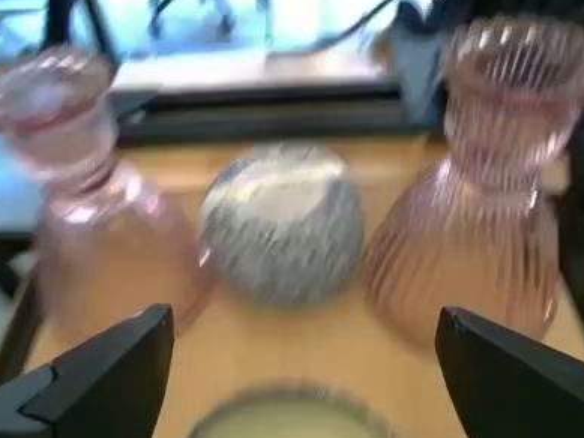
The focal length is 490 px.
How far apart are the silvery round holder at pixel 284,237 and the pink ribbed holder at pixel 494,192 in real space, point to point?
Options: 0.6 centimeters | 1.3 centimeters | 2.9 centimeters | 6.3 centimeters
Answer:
6.3 centimeters
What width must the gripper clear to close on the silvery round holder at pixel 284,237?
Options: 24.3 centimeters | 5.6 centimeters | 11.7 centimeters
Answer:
5.6 centimeters
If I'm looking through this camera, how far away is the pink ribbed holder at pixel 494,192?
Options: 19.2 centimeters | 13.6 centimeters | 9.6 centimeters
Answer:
13.6 centimeters
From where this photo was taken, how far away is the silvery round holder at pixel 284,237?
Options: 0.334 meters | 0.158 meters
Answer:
0.158 meters
